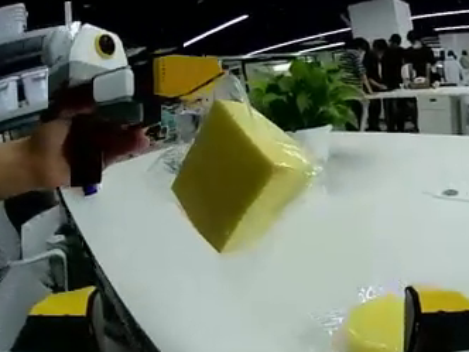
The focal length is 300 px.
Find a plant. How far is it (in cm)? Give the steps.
Pixel: (310, 96)
Edges: (302, 61), (308, 127)
Apparent size = sqrt((308 - 302)^2 + (127 - 61)^2) = 66 px
True size ≈ 18.8 cm
Distance from the camera = focal length * true size / apparent size = 300 * 18.8 / 66 = 85.5 cm
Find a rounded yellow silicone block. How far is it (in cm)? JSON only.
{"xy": [375, 321], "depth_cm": 24.3}
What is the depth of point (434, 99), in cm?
271.7
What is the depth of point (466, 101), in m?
2.635
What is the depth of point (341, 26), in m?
5.584
